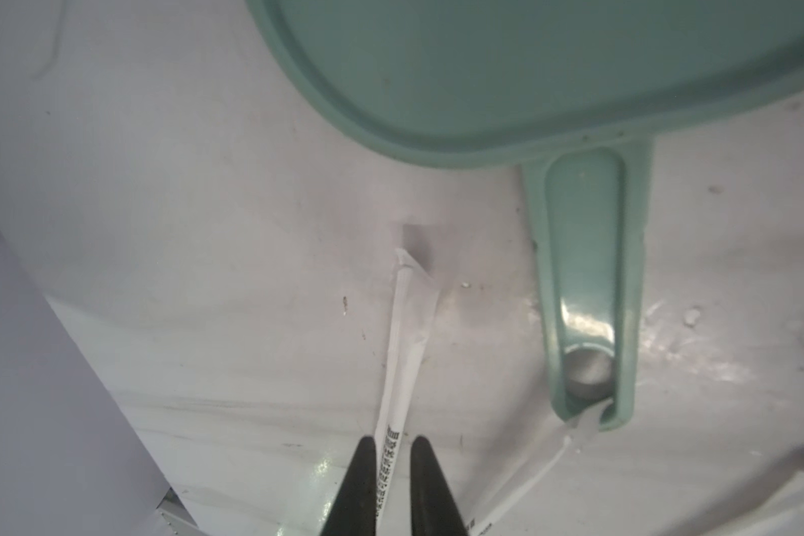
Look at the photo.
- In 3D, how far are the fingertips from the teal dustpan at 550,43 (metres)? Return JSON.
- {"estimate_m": 0.097}
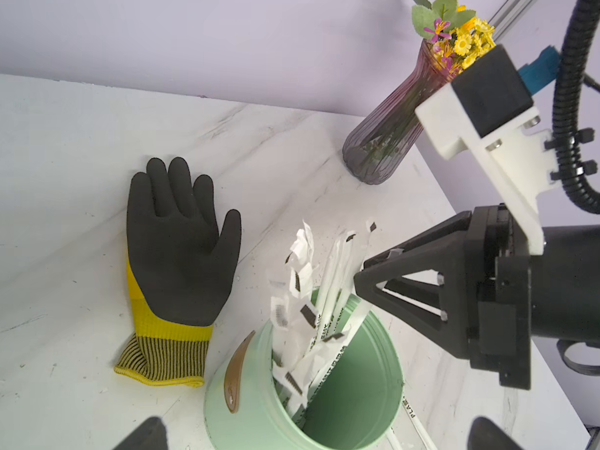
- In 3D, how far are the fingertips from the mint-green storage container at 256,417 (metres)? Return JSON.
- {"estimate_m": 0.135}
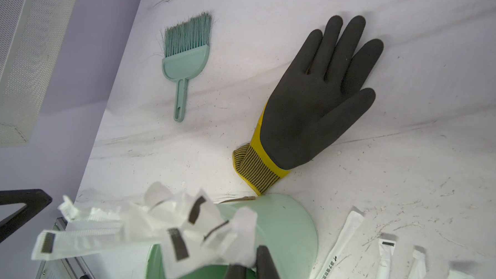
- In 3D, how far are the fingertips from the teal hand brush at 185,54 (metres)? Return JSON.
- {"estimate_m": 0.376}
